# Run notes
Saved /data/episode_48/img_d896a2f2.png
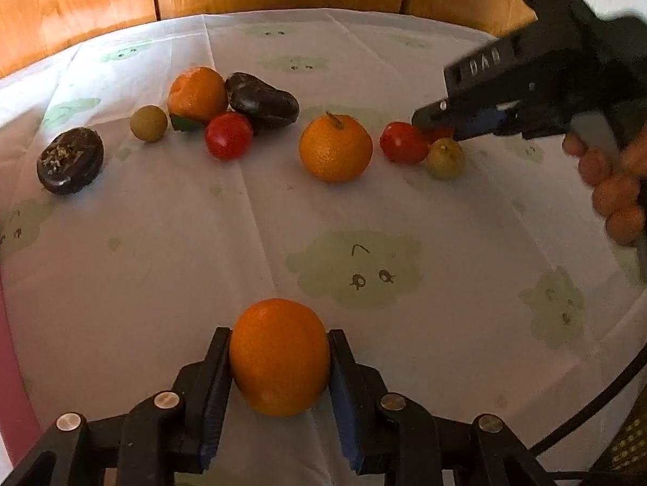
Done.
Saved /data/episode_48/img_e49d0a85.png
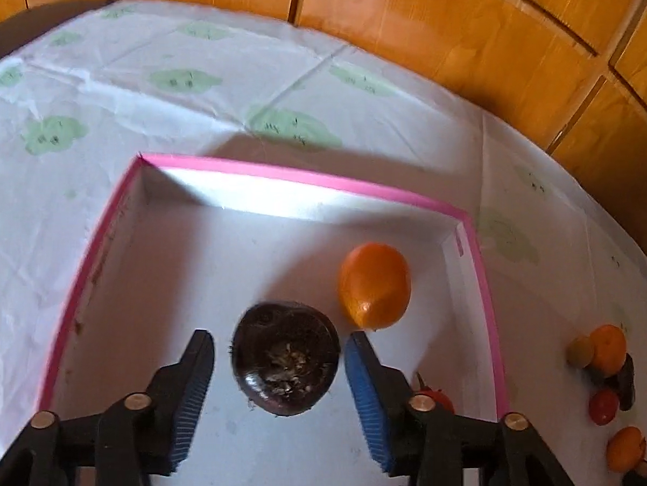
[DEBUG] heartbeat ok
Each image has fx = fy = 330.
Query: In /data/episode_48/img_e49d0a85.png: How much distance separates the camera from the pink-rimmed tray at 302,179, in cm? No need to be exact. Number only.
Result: 16
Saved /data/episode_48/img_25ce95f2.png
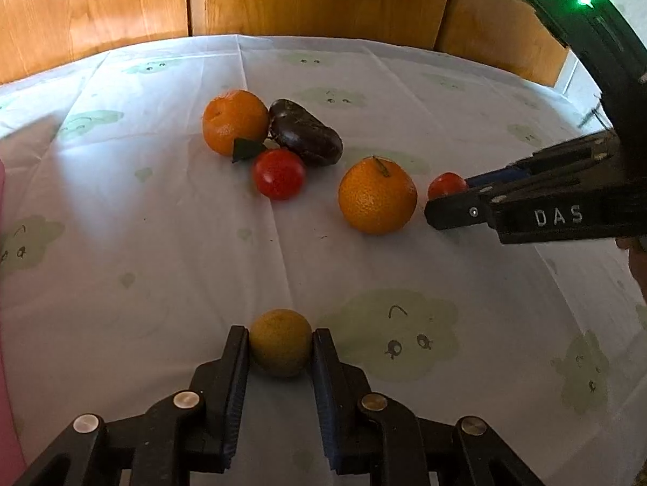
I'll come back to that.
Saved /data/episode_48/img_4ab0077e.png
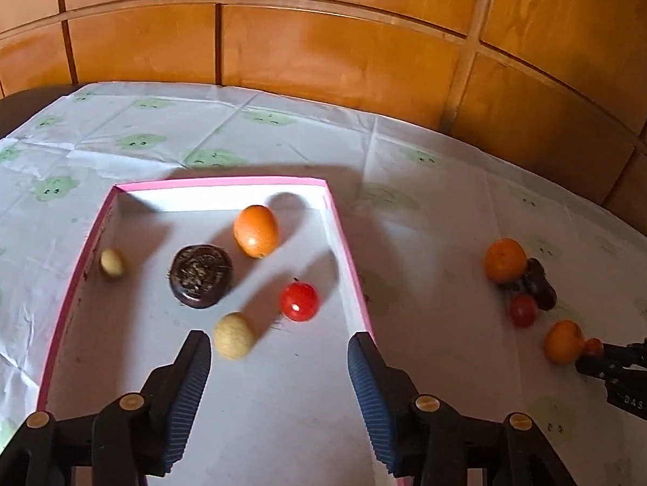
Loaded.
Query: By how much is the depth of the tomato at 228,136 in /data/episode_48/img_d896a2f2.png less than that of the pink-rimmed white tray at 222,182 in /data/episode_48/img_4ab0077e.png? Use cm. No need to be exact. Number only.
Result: 10
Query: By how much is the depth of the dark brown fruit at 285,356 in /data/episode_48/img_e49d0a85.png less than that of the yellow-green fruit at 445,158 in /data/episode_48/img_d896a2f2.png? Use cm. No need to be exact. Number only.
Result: 7
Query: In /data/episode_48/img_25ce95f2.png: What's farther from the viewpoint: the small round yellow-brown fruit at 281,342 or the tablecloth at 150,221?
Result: tablecloth
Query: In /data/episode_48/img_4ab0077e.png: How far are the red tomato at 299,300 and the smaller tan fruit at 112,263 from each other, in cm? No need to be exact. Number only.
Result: 14
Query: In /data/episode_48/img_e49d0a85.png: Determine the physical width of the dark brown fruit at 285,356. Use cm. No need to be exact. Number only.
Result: 4
